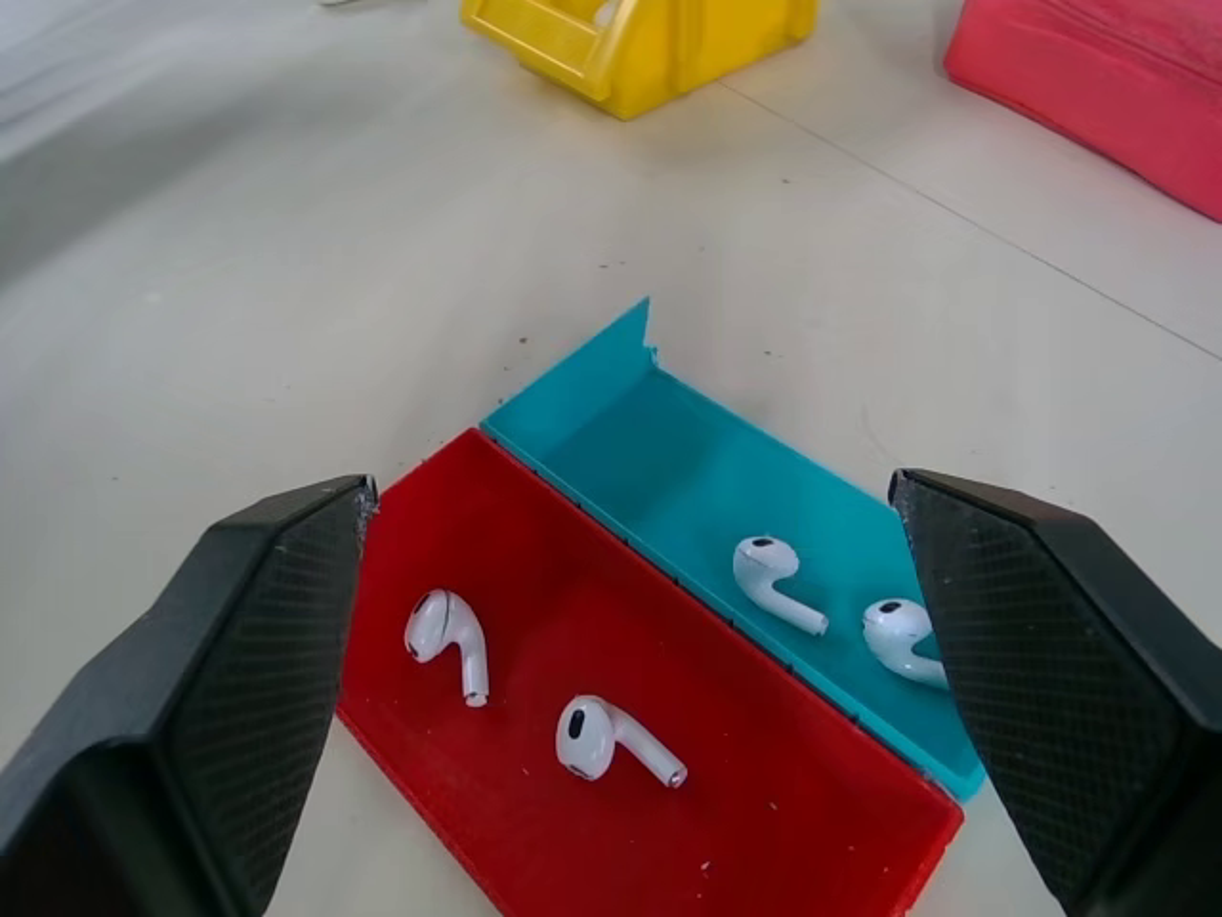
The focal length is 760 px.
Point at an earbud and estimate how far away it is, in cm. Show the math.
Location: (443, 619)
Edge pixels: (414, 607), (485, 671)
Span in pixels = √((485 − 414)² + (671 − 607)²) = 96 px
Real span ≈ 2.5 cm
Depth = focal length × real span ÷ span in pixels = 760 × 2.5 ÷ 96 = 19.8 cm
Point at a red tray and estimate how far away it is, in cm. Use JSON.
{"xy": [795, 816], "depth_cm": 17.4}
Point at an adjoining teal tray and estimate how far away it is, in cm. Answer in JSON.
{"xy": [659, 495], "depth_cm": 23.5}
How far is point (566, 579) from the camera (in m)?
0.216
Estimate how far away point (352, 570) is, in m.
0.093
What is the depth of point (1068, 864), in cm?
6.7
